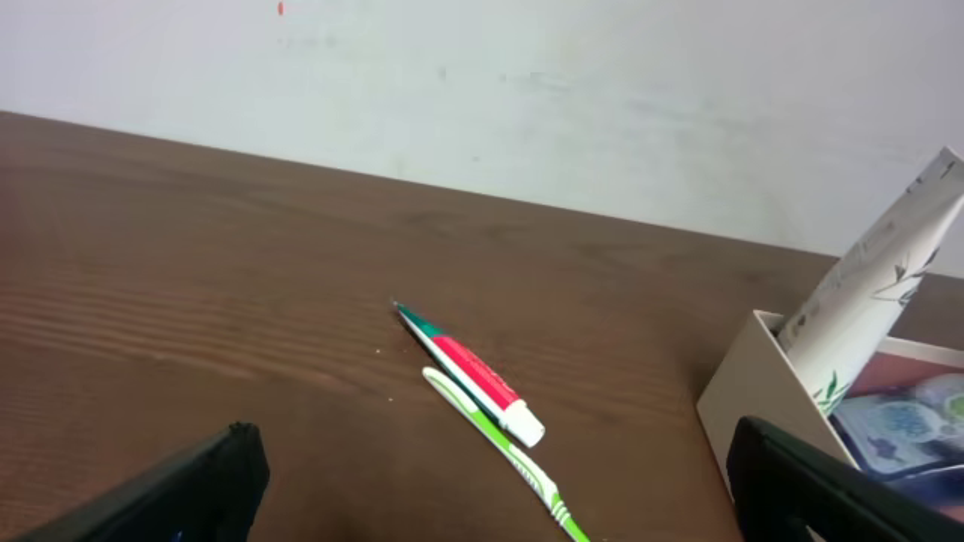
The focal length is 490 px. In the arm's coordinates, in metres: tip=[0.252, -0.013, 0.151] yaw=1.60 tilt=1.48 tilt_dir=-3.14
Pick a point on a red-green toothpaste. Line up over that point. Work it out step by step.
Red-green toothpaste: at (490, 392)
Going straight down, the gripper lands: below the picture
Offset right in the picture ≈ 0.036 m
Offset up in the picture ≈ 0.163 m
Picture right, in the arm's axes = (cos(yaw), sin(yaw)) = (cos(1.60), sin(1.60)) = (-0.029, 1.000)
Picture up, in the arm's axes = (-sin(yaw), cos(yaw)) = (-1.000, -0.029)
Move = offset right × picture right + offset up × picture up = 0.036 × (-0.029, 1.000) + 0.163 × (-1.000, -0.029) = (-0.164, 0.031) m
New position = tip + move = (0.252, -0.013) + (-0.164, 0.031) = (0.088, 0.018) m
Distance to move = √((-0.164)² + 0.031²) = 0.167 m
Lined up before moving (within 0.02 m)? 0.167 ≥ 0.02, so no
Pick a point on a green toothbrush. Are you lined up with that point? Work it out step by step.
Green toothbrush: at (544, 487)
Going straight down, the gripper lands: below the picture
Offset right in the picture ≈ 0.068 m
Offset up in the picture ≈ 0.106 m
Picture right, in the arm's axes = (cos(yaw), sin(yaw)) = (cos(1.60), sin(1.60)) = (-0.029, 1.000)
Picture up, in the arm's axes = (-sin(yaw), cos(yaw)) = (-1.000, -0.029)
Move = offset right × picture right + offset up × picture up = 0.068 × (-0.029, 1.000) + 0.106 × (-1.000, -0.029) = (-0.108, 0.065) m
New position = tip + move = (0.252, -0.013) + (-0.108, 0.065) = (0.144, 0.052) m
Distance to move = √((-0.108)² + 0.065²) = 0.126 m
Lined up (within 0.02 m)? 0.126 ≥ 0.02, so no
